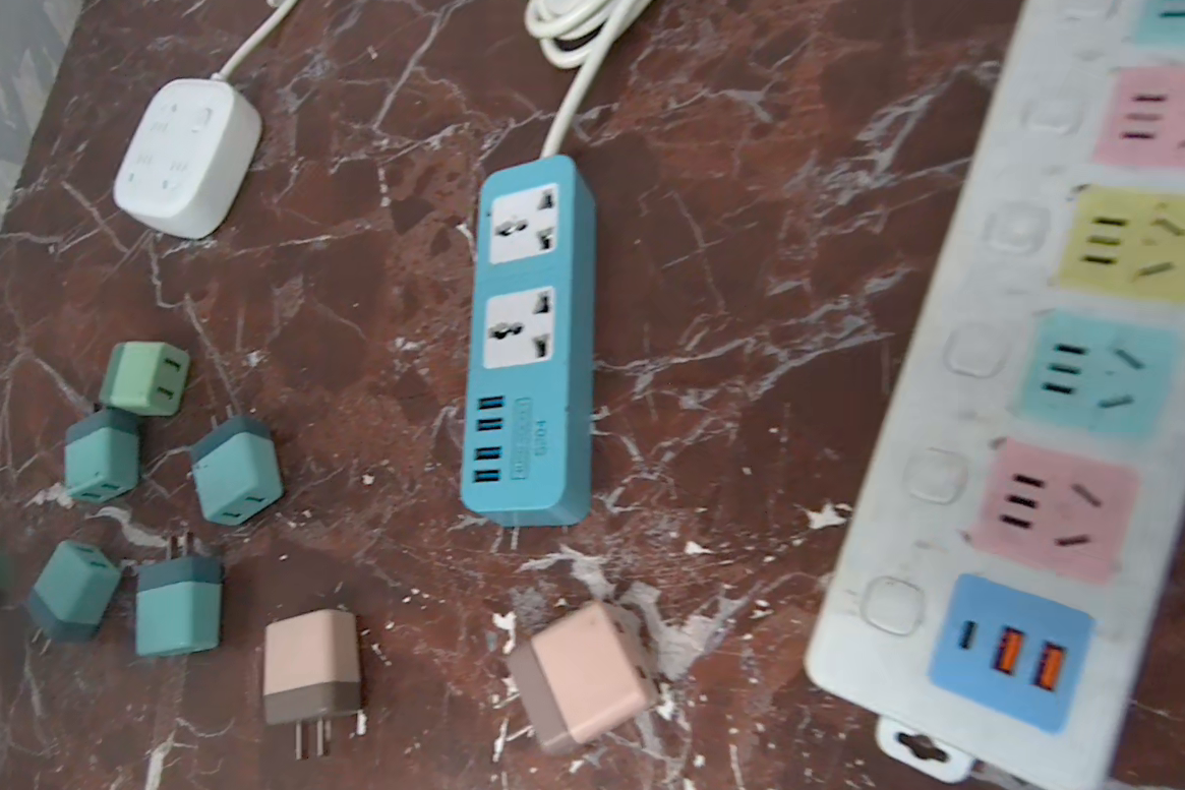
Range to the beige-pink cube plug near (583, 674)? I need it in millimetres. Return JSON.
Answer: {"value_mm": 265}
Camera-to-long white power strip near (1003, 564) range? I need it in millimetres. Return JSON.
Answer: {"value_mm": 211}
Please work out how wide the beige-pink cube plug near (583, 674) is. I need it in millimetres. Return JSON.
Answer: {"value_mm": 52}
